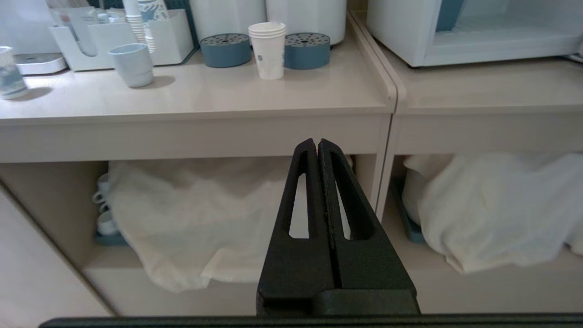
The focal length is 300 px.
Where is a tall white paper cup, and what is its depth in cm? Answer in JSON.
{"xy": [266, 32], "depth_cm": 55.3}
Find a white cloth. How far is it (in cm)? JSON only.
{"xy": [498, 202], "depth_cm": 74.8}
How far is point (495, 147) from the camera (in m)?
0.544
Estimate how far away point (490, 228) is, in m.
0.778
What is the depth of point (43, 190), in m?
0.741
